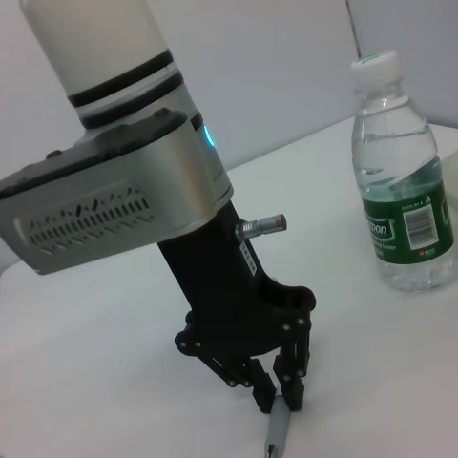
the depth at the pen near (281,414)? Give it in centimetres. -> 36.4
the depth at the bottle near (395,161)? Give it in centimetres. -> 39.5
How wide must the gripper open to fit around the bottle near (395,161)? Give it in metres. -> 0.057
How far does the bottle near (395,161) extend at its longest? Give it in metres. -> 0.177
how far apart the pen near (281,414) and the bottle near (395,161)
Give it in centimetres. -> 18.4
